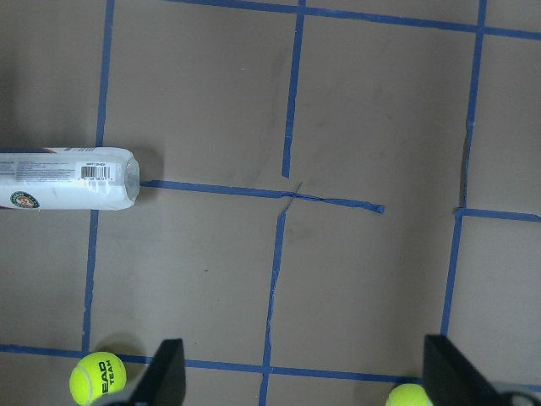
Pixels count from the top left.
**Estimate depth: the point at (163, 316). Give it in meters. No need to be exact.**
Around 0.53 m

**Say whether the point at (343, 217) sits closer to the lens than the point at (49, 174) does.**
No

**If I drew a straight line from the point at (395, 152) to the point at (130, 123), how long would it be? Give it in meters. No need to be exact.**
Around 0.35 m

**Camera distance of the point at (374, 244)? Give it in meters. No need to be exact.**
Around 0.53 m

